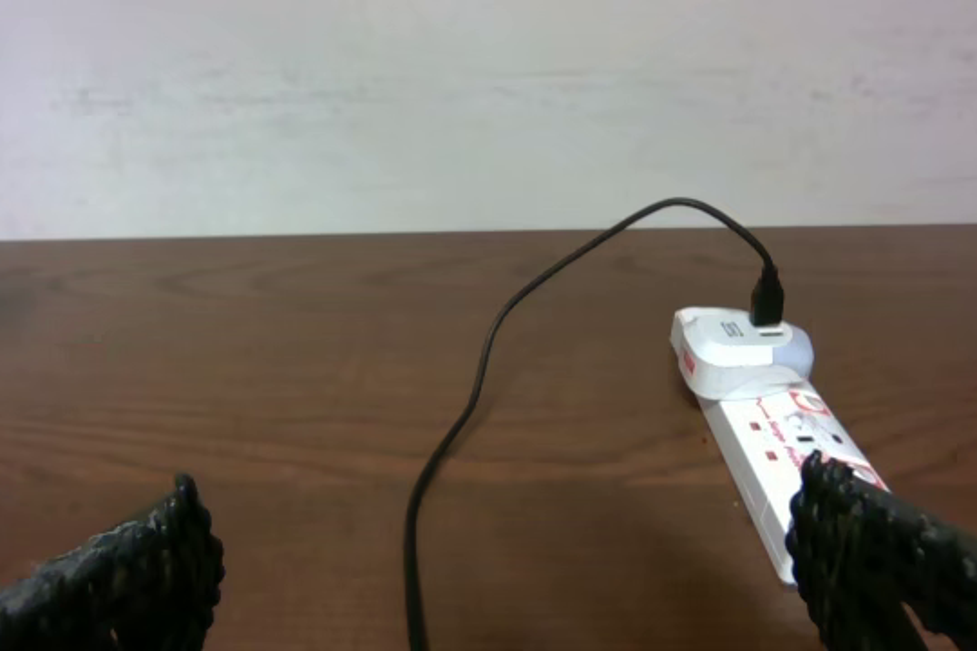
fingers to the white adapter at pixel [744, 362] forward along the gripper's axis	21.4 centimeters
L/R offset from the jaws to the white adapter at pixel [744, 362]	right: 14.0 centimeters
